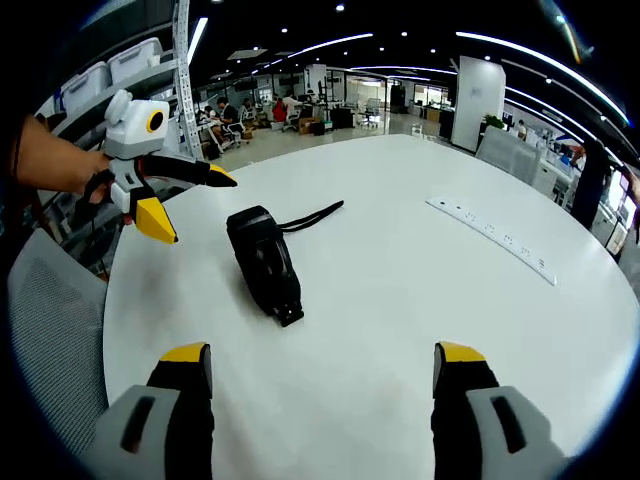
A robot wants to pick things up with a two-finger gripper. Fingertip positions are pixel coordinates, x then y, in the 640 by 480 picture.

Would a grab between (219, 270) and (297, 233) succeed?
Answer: Yes

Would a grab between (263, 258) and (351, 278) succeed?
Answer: No

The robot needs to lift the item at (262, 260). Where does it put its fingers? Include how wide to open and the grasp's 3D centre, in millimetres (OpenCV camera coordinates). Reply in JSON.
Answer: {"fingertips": [[231, 270], [295, 243]], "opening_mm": 63, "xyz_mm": [-52, 7, 181]}

